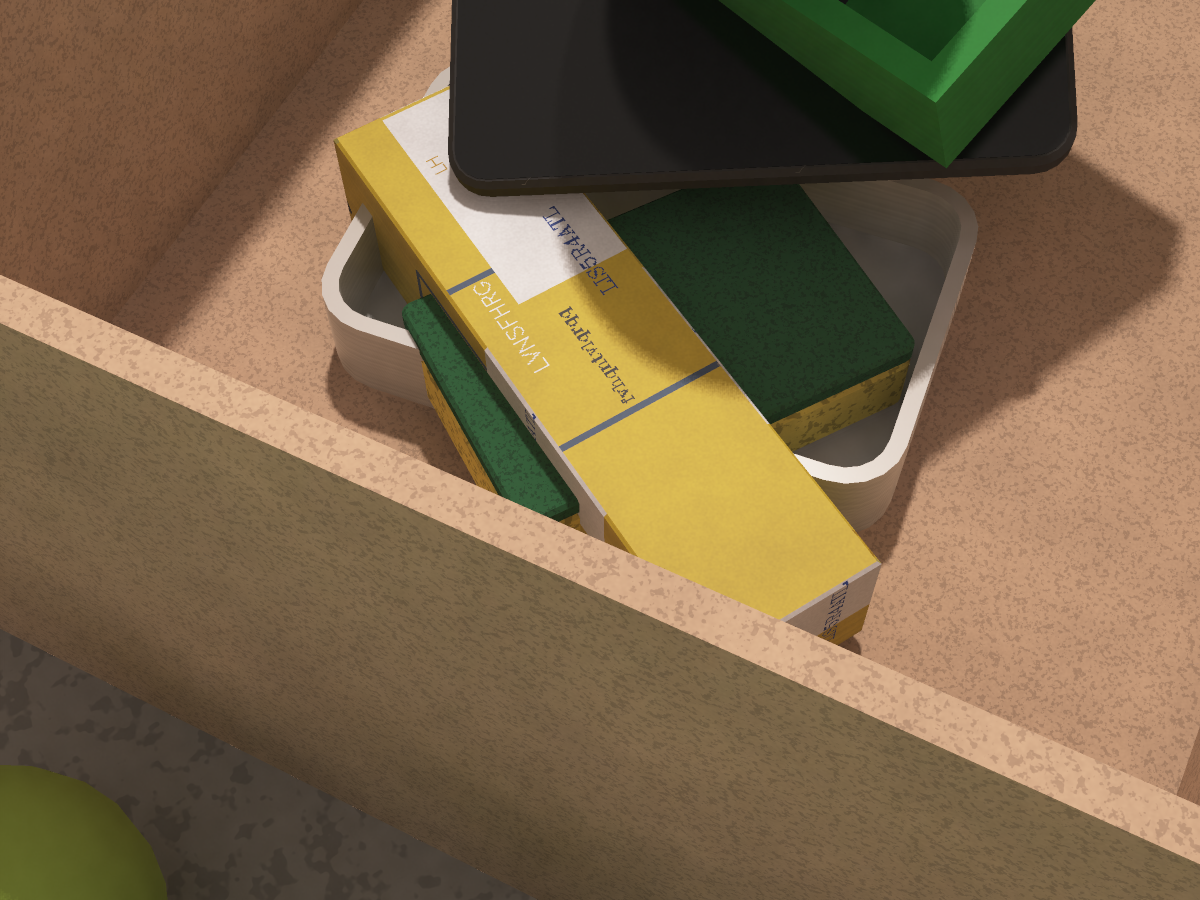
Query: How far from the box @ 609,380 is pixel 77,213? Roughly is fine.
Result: approximately 14 cm
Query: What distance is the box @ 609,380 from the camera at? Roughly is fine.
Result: approximately 38 cm
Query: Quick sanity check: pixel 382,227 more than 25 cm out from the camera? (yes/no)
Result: yes
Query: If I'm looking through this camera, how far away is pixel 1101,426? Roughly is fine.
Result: approximately 42 cm
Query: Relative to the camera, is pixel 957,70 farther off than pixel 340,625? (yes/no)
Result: yes
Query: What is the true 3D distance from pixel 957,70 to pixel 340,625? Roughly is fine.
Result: approximately 18 cm
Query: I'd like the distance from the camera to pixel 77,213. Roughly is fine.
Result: approximately 40 cm
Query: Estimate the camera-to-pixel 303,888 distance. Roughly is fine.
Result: approximately 36 cm
